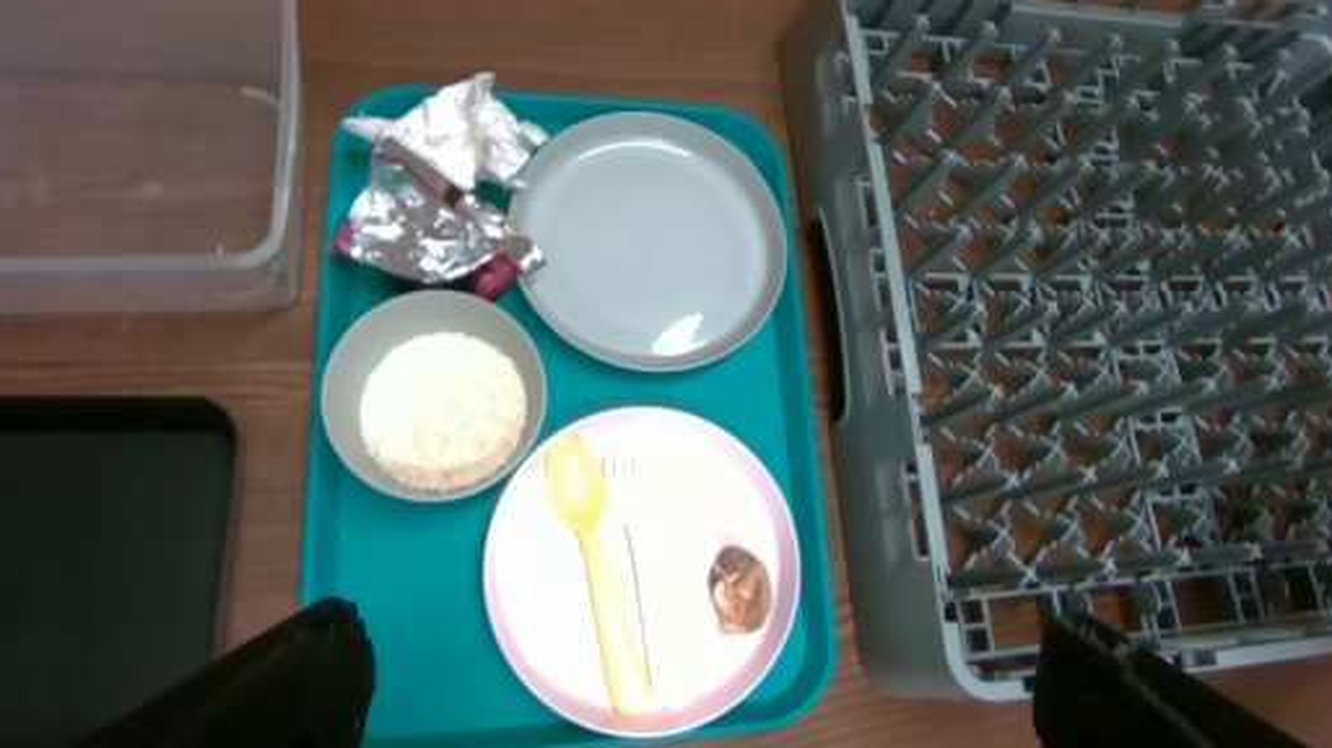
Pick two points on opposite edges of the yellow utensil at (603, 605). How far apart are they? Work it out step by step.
True span ≈ 16.1 cm
Endpoints: (564, 436), (629, 712)
Span in pixels = √((629 − 564)² + (712 − 436)²) = 284 px
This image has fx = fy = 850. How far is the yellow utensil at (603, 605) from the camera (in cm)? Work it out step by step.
Depth = focal length × true span / span in pixels = 850 × 16.1 / 284 = 48.2 cm
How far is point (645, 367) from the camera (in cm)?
53.0
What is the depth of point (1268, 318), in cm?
65.7
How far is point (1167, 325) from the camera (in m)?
0.583
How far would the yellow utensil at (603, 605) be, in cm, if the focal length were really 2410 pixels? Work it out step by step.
Depth = focal length × true span / span in pixels = 2410 × 16.1 / 284 = 136.6 cm
